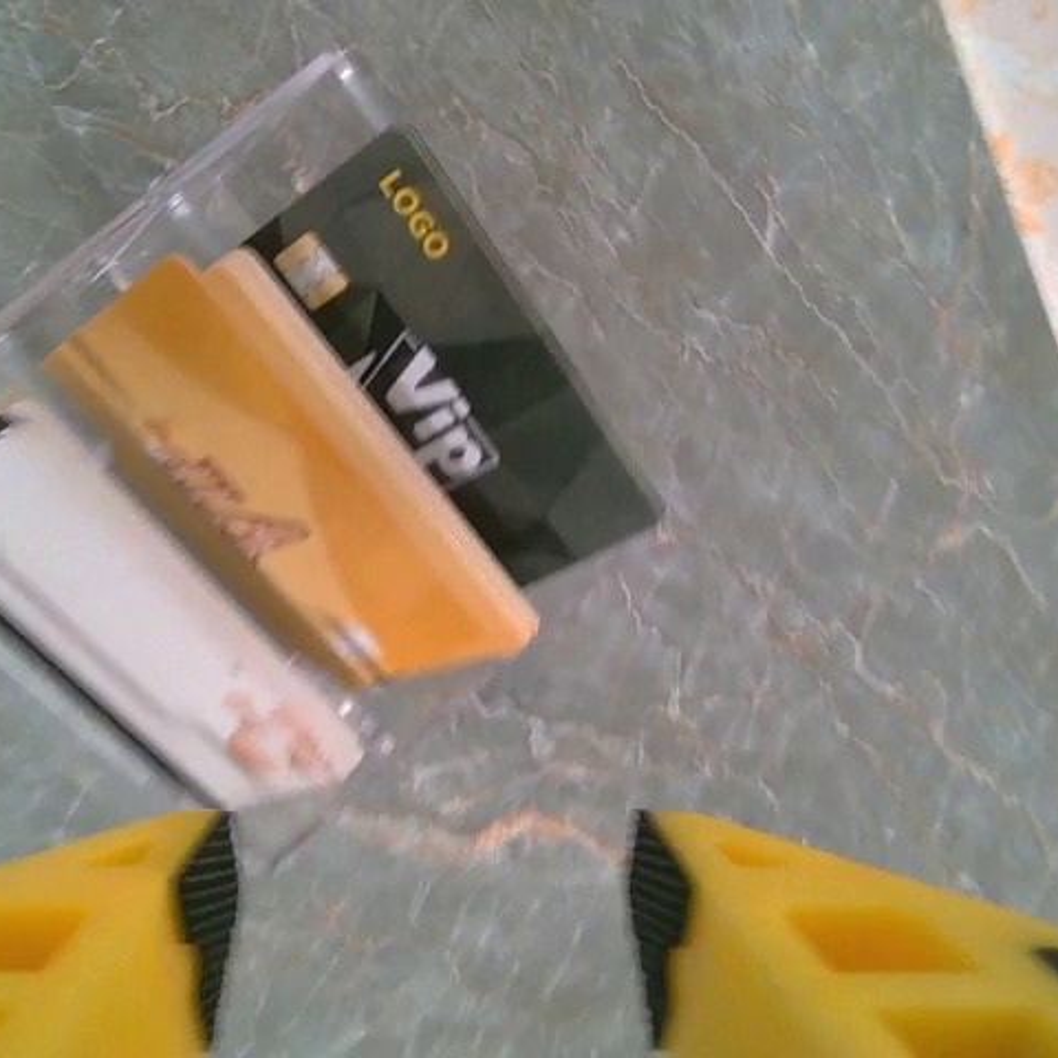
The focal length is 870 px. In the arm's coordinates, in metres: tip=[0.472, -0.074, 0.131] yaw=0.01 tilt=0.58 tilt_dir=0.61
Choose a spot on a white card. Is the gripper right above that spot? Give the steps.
White card: pixel (124, 596)
Going straight down, the gripper lands at: (252, 683)
Error right in the image ~ -0.019 m
Error up in the image ~ 0.017 m
Image right, in the arm's axes = (cos(yaw), sin(yaw)) = (cos(0.01), sin(0.01)) = (1.000, 0.010)
Image up, in the arm's axes = (-sin(yaw), cos(yaw)) = (-0.010, 1.000)
Move = error right * image right + error up * image up = -0.019 * (1.000, 0.010) + 0.017 * (-0.010, 1.000) = (-0.019, 0.017) m
Target = tip + move = (0.472, -0.074) + (-0.019, 0.017) = (0.453, -0.057) m
Distance to move = sqrt((-0.019)**2 + 0.017**2) = 0.025 m
Lined up (within 0.02 m)? 0.025 >= 0.02, so no
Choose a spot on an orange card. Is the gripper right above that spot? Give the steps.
Orange card: pixel (278, 474)
Going straight down, the gripper lands at: (252, 683)
Error right in the image ~ 0.006 m
Error up in the image ~ 0.037 m
Image right, in the arm's axes = (cos(yaw), sin(yaw)) = (cos(0.01), sin(0.01)) = (1.000, 0.010)
Image up, in the arm's axes = (-sin(yaw), cos(yaw)) = (-0.010, 1.000)
Move = error right * image right + error up * image up = 0.006 * (1.000, 0.010) + 0.037 * (-0.010, 1.000) = (0.006, 0.037) m
Target = tip + move = (0.472, -0.074) + (0.006, 0.037) = (0.478, -0.037) m
Distance to move = sqrt(0.006**2 + 0.037**2) = 0.037 m
Lined up (within 0.02 m)? 0.037 >= 0.02, so no
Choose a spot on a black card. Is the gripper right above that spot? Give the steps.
Black card: pixel (488, 419)
Going straight down, the gripper lands at: (252, 683)
Error right in the image ~ 0.043 m
Error up in the image ~ 0.046 m
Image right, in the arm's axes = (cos(yaw), sin(yaw)) = (cos(0.01), sin(0.01)) = (1.000, 0.010)
Image up, in the arm's axes = (-sin(yaw), cos(yaw)) = (-0.010, 1.000)
Move = error right * image right + error up * image up = 0.043 * (1.000, 0.010) + 0.046 * (-0.010, 1.000) = (0.043, 0.046) m
Target = tip + move = (0.472, -0.074) + (0.043, 0.046) = (0.515, -0.028) m
Distance to move = sqrt(0.043**2 + 0.046**2) = 0.063 m
Lined up (within 0.02 m)? 0.063 >= 0.02, so no
